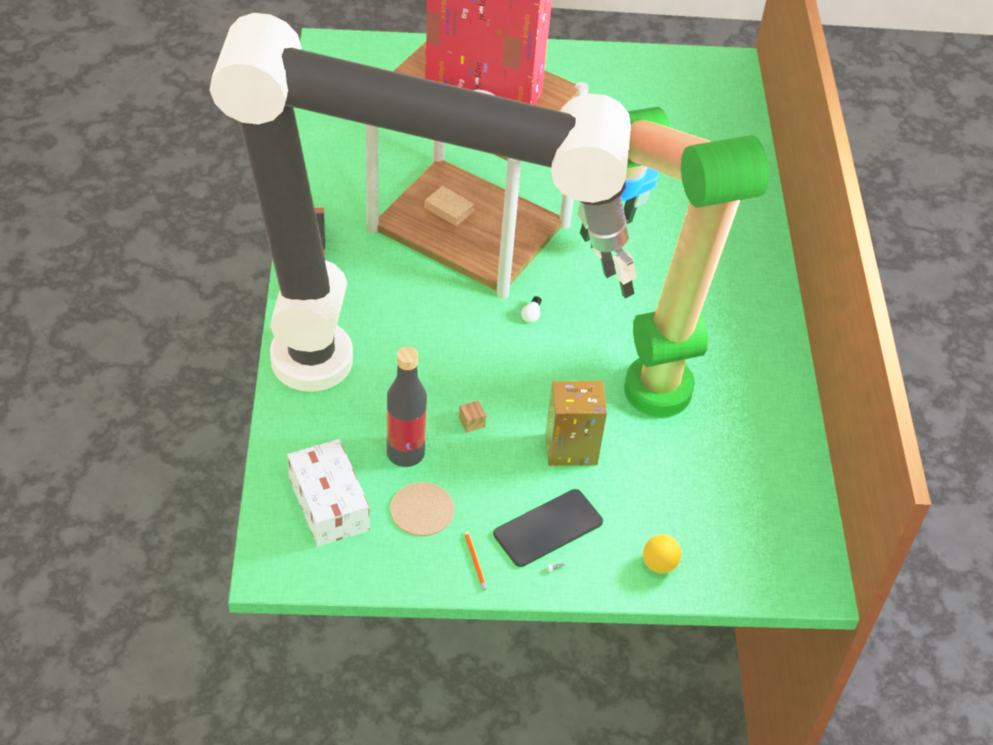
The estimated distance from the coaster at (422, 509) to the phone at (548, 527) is 0.2m.
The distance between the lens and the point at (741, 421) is 2.5m.
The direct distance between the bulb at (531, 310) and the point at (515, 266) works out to 0.1m.
